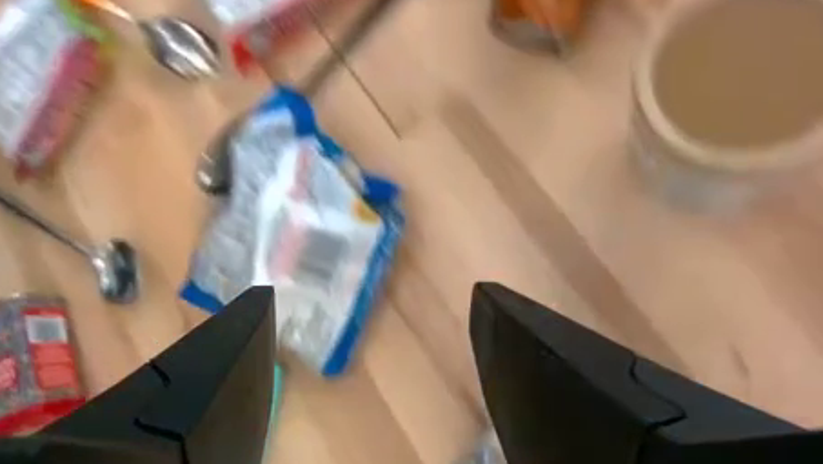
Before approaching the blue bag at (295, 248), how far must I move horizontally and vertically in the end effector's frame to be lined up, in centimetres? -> 3 to the left, then 6 down
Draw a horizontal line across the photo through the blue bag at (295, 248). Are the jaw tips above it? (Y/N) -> N
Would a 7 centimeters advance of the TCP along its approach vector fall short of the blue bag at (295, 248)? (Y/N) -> Y
